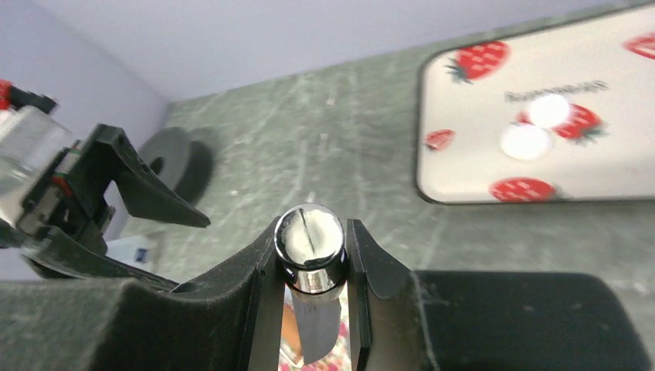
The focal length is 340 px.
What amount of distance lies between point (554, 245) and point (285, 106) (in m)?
0.52

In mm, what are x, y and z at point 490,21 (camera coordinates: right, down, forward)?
(246, -255, 521)

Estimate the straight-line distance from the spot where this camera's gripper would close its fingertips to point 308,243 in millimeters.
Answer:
41

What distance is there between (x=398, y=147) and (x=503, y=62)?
194mm

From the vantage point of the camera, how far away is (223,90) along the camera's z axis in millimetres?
809

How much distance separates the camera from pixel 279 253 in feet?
0.36

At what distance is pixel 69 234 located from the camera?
251 mm

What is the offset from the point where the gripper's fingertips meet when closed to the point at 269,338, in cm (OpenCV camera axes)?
(-1.3, 2.6, -5.2)

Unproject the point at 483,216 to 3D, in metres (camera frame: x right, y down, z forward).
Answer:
(0.189, 0.041, 0.419)

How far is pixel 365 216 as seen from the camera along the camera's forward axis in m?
0.49

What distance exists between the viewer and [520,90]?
0.46m

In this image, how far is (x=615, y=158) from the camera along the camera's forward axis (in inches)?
14.79

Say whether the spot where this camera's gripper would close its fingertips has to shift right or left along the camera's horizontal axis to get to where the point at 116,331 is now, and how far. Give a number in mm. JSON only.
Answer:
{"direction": "left", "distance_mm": 17}

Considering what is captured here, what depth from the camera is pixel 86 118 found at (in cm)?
73.6

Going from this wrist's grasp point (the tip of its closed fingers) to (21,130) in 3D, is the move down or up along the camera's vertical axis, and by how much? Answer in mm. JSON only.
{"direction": "up", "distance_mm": 48}

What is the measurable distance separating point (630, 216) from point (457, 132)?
21.6cm

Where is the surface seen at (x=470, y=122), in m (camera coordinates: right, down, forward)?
(0.195, -0.088, 0.476)

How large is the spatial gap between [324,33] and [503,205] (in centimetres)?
41.9

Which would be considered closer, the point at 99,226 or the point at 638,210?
the point at 99,226

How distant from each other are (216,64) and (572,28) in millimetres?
650

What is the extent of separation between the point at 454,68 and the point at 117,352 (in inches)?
22.38

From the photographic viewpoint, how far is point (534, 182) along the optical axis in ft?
1.32

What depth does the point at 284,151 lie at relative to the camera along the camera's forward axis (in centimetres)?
62.8

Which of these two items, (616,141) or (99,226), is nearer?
(99,226)

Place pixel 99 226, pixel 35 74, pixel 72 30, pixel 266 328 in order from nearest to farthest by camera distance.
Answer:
pixel 266 328 → pixel 99 226 → pixel 35 74 → pixel 72 30

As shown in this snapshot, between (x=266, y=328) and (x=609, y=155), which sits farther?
(x=609, y=155)

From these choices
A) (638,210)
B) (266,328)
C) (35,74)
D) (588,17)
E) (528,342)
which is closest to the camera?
(528,342)
